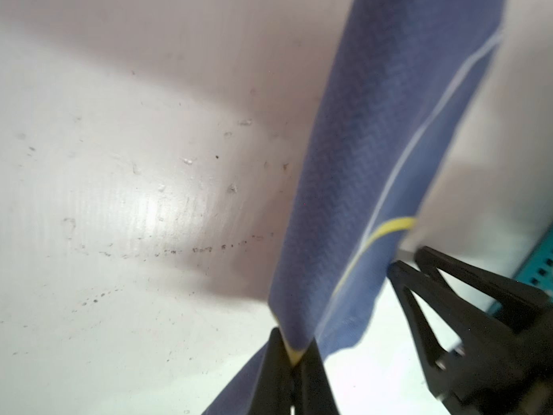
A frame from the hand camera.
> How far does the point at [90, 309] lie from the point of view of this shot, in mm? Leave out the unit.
180
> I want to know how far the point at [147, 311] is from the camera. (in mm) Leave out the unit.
189
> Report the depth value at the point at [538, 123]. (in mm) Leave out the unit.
183
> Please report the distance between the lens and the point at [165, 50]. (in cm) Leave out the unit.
12.6
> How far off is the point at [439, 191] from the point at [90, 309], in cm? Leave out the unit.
25.0
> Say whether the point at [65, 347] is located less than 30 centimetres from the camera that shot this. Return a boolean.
True
